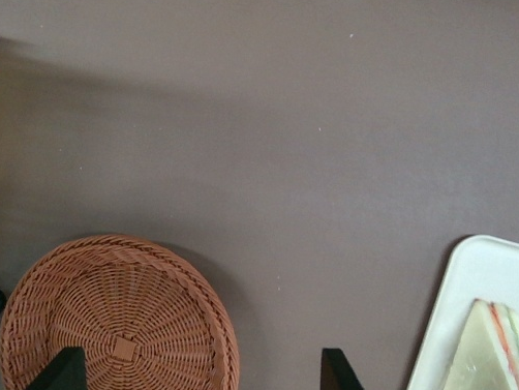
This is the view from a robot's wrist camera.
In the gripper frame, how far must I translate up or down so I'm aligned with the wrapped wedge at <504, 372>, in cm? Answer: down: 14.3
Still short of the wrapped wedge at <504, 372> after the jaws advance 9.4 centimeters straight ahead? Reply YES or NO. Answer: YES
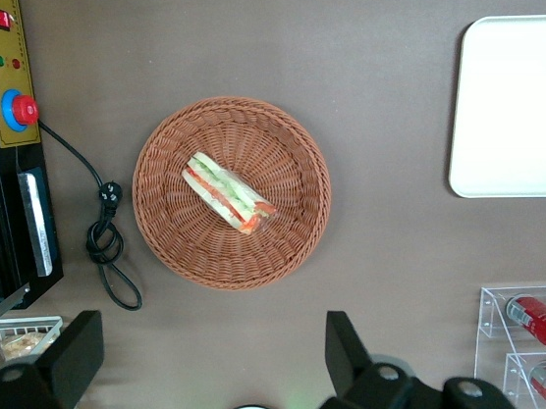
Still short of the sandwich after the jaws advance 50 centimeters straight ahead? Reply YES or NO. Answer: NO
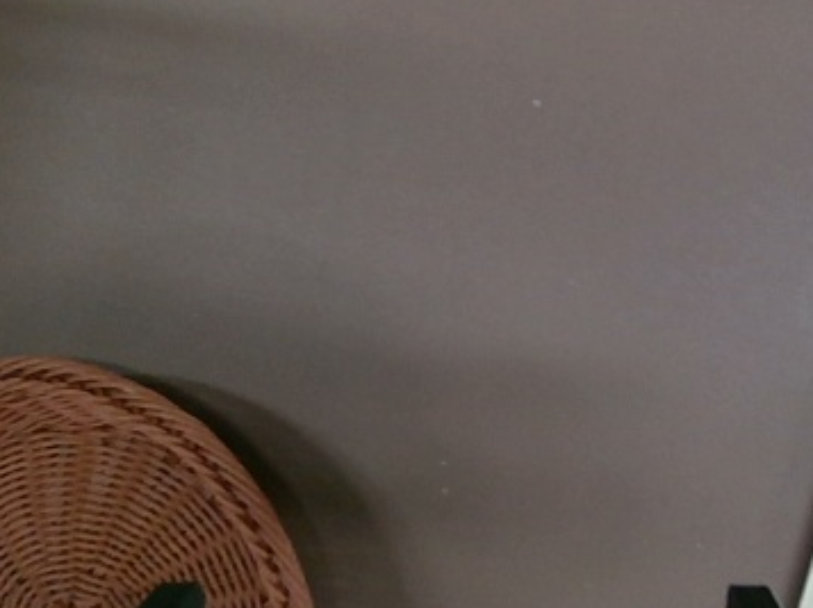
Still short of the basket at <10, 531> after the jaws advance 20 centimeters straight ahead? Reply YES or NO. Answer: YES
